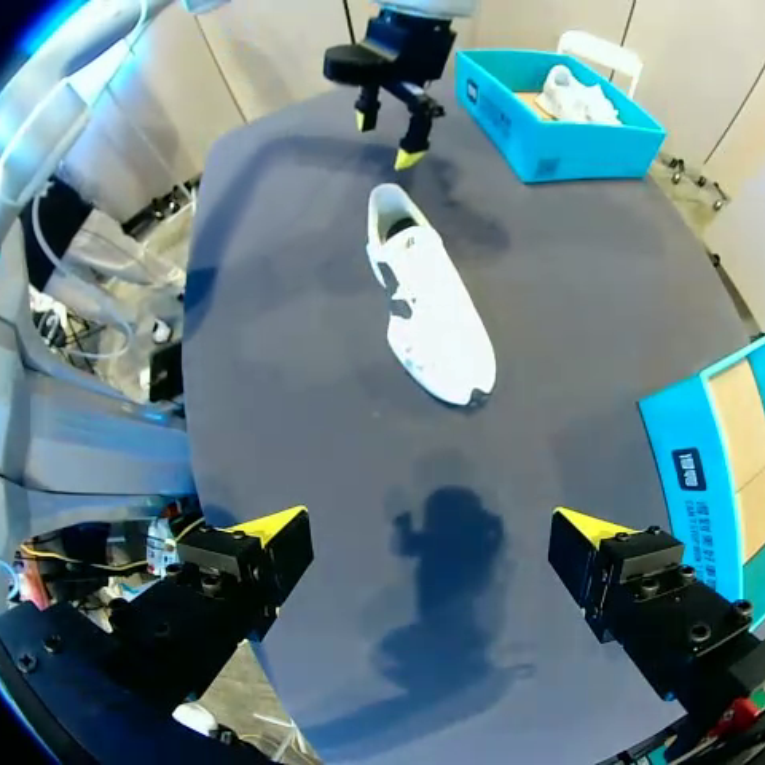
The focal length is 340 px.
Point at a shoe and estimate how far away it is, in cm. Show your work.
Pixel: (434, 309)
Edge pixels: (390, 312), (460, 277)
Size in the image = √((460 − 390)² + (312 − 277)²) = 78 px
Real size ≈ 9.0 cm
Distance from the camera = focal length × real size ÷ size in the image = 340 × 9.0 ÷ 78 = 39.2 cm
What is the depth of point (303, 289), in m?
0.460
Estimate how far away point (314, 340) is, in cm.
44.1
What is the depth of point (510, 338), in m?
0.431
